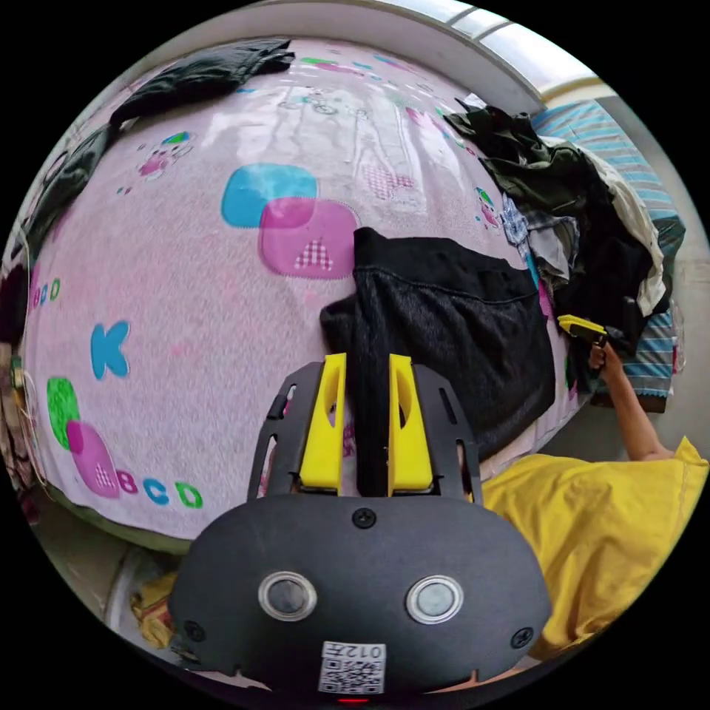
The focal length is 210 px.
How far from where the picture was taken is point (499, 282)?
268mm

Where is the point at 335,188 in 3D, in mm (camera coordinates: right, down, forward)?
(-28, -206, 198)

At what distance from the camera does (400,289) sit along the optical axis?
20.1cm

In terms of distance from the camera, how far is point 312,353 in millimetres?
195

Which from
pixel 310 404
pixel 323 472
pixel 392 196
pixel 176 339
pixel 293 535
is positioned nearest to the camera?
pixel 293 535

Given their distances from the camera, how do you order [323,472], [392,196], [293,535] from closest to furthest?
[293,535] < [323,472] < [392,196]

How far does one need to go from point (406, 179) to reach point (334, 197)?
0.13 metres

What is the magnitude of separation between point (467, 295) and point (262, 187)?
277mm

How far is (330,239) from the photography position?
198 mm

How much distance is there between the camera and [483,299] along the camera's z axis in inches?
9.80

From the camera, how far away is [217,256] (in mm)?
159

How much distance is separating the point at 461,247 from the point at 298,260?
21.5 cm

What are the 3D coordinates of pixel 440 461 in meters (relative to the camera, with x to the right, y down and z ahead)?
(0.029, 0.036, 0.066)

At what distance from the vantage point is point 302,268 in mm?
189

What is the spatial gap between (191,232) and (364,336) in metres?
0.21

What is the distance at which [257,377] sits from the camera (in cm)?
17.7

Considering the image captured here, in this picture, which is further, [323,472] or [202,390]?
[202,390]

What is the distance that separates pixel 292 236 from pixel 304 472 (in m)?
0.21

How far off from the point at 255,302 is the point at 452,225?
0.960ft

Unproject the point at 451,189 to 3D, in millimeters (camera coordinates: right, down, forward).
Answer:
(161, -295, 265)

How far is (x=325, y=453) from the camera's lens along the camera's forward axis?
0.07m

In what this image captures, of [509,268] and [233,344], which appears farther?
[509,268]

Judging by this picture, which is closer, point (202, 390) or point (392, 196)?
point (202, 390)
